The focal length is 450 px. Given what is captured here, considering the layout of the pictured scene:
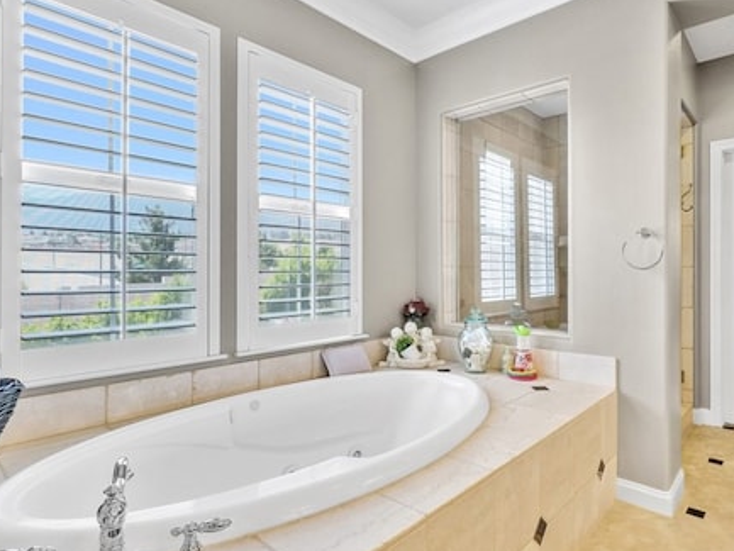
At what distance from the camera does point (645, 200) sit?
193 centimetres

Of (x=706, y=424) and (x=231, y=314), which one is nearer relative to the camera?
(x=231, y=314)

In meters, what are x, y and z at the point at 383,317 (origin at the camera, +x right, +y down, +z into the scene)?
(0.13, 0.27, 2.85)

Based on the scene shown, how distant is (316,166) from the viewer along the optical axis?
2.47m

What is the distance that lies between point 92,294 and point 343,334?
1.20m

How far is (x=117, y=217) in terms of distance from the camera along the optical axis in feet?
6.13

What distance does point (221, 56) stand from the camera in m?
2.15

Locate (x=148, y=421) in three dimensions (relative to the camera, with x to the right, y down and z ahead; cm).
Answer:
(-75, 52, 175)

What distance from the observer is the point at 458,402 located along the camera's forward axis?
1.97m

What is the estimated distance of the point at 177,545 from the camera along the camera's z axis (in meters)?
1.03

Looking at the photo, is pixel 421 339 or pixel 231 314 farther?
pixel 421 339

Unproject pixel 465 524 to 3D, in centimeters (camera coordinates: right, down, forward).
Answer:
(27, 67, 118)

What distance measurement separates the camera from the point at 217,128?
2.11 meters

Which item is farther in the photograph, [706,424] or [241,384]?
[706,424]

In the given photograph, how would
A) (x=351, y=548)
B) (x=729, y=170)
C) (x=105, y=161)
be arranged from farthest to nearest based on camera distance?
(x=729, y=170)
(x=105, y=161)
(x=351, y=548)

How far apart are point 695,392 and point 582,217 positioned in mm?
1825

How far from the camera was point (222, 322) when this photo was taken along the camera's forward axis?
7.11ft

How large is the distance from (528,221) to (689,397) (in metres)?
1.76

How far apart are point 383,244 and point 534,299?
3.25ft

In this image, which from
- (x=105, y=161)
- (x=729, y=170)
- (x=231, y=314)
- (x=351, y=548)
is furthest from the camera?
(x=729, y=170)

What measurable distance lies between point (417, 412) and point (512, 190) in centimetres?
153

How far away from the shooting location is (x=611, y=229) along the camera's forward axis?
6.77 ft

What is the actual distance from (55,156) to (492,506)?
1.86 m
